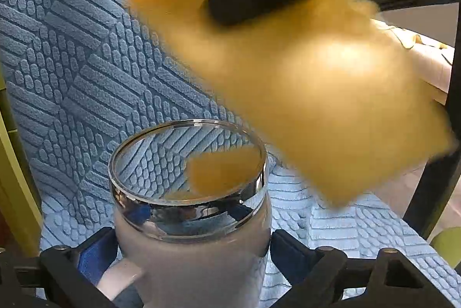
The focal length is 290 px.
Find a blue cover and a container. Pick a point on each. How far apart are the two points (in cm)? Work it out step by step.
Blue cover: at (72, 39), depth ≈ 22.4 cm
Container: at (192, 252), depth ≈ 10.6 cm
Difference in the image plane ≈ 17.8 cm
Depth difference = 22.4 - 10.6 = 11.8 cm
Straight-line distance = sqrt(difference in the image plane^2 + depth difference^2) = sqrt(17.8^2 + 11.8^2) = 21.4 cm
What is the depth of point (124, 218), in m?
0.113
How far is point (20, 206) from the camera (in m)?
0.422
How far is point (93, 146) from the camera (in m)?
0.260
